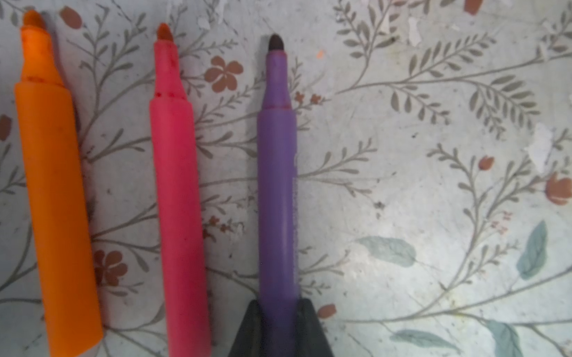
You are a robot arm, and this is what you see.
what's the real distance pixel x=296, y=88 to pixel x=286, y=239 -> 5.5 cm
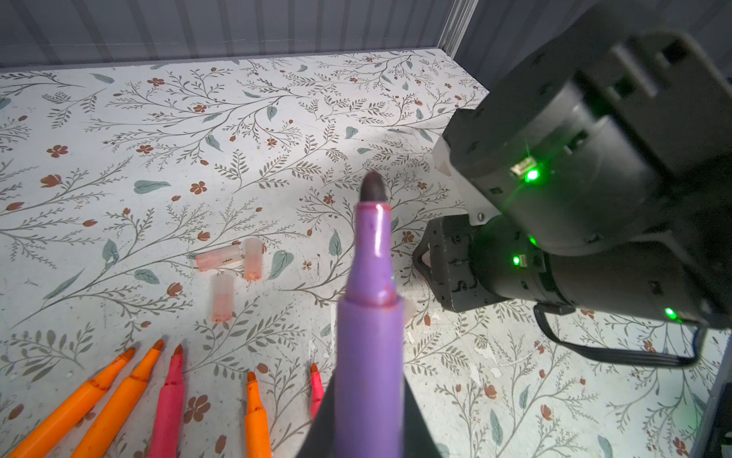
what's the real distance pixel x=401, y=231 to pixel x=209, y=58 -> 41.5 cm
